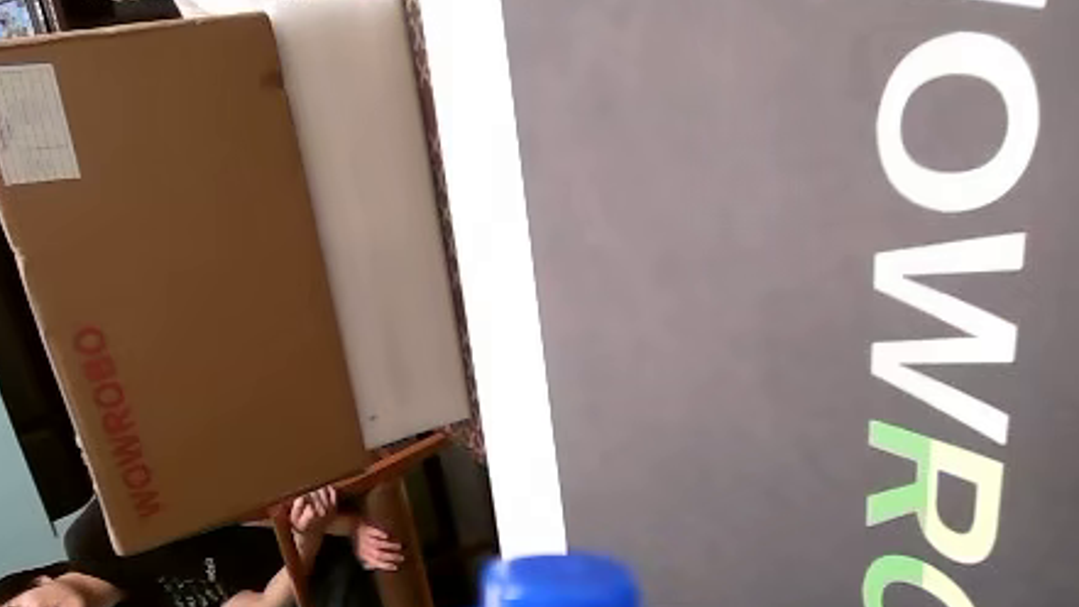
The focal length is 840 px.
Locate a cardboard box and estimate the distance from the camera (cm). column 152, row 280, 66 centimeters
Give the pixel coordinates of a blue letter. I can't tell, because I don't see any blue letter.
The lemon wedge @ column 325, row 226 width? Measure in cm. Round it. This image doesn't seem to have a lemon wedge in it.
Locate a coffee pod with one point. I can't see the coffee pod here.
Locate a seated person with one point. column 118, row 595
